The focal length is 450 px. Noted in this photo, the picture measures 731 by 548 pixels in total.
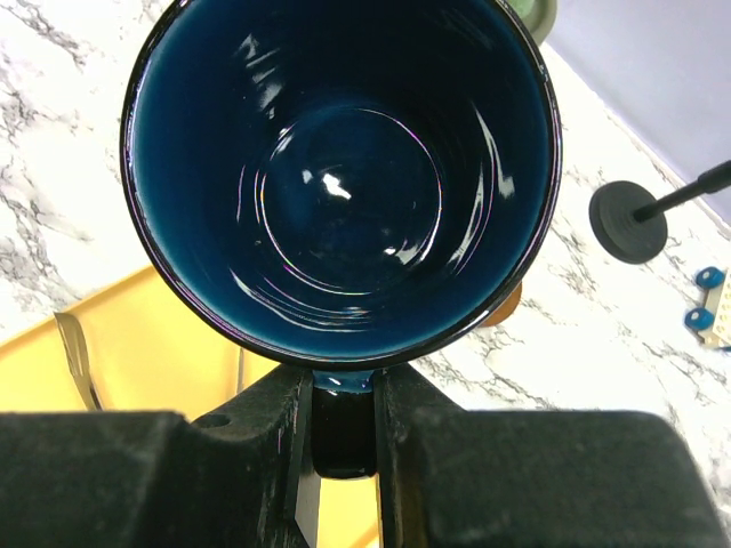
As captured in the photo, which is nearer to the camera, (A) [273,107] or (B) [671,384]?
(A) [273,107]

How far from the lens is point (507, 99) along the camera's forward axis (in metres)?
0.10

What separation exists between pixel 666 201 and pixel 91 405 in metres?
0.61

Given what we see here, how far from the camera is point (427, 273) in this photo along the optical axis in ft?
0.46

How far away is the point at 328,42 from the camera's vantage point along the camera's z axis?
0.384 ft

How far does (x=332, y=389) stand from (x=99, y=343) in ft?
1.14

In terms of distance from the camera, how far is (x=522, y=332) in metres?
0.49

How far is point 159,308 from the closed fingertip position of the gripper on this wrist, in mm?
303

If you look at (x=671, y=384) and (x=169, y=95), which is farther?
(x=671, y=384)

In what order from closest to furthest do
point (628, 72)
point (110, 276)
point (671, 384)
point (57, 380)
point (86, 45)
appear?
point (57, 380) < point (110, 276) < point (86, 45) < point (671, 384) < point (628, 72)

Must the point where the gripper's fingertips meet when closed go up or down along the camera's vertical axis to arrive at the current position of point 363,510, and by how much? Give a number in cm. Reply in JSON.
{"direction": "down", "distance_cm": 18.7}

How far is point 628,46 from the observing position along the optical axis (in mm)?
561

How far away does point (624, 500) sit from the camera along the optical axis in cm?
3.0

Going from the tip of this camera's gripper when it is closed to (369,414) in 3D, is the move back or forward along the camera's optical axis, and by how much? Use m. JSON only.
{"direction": "back", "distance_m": 0.042}

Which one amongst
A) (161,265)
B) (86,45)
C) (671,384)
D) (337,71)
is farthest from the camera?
(671,384)

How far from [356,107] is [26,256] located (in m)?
0.38

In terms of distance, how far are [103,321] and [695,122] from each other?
71.4cm

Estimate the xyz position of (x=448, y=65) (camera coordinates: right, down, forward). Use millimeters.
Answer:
(19, -52, 109)

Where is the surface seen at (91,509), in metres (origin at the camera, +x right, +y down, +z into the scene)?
(-0.019, 0.016, 0.030)

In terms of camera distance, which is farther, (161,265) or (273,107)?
(273,107)

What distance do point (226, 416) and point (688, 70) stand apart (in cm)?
67.5

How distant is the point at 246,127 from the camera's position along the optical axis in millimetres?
125

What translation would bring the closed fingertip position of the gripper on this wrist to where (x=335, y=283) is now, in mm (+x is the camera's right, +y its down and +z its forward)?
(-5, -17, -2)

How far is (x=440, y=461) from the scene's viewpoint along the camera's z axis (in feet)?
0.11

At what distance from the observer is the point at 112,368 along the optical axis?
37.1 cm

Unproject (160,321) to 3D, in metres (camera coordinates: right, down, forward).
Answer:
(-0.182, 0.039, 0.391)

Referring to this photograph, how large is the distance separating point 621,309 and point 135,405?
526 millimetres
